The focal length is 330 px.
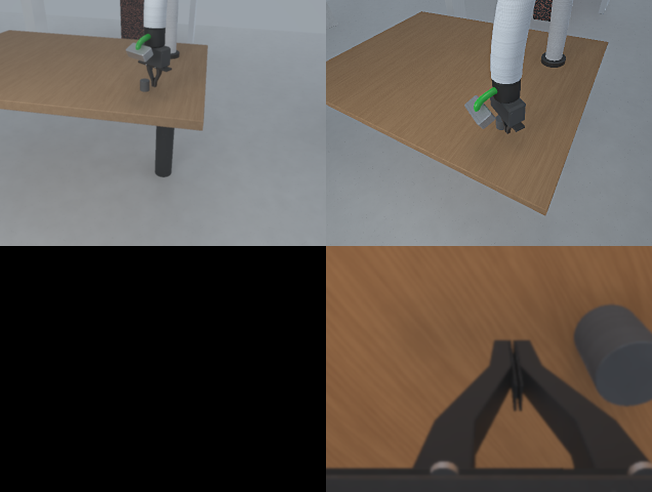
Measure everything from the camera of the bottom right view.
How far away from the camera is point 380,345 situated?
15.7 centimetres

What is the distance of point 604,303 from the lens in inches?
5.77

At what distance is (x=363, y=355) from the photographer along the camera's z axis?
6.30 inches

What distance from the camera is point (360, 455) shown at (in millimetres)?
199

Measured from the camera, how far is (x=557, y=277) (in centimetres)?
13.9

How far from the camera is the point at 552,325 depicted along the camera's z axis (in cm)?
15.2
